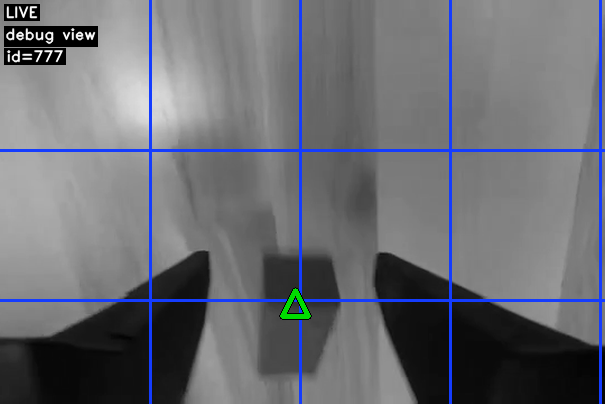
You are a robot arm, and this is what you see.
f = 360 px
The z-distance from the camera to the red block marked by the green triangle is 12.9 cm.
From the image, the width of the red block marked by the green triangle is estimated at 2.6 cm.
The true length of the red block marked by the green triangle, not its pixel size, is 4.8 cm.
